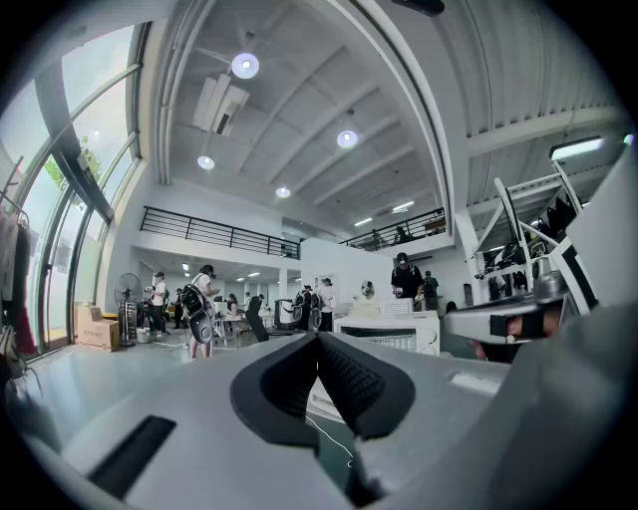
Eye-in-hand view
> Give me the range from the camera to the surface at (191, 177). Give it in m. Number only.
3.83
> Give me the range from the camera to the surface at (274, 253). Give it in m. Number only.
5.79
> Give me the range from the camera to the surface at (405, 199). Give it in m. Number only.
5.79
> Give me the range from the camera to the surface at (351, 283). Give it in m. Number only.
4.59
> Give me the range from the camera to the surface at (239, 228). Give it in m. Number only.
4.94
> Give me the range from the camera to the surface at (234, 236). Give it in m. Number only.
4.81
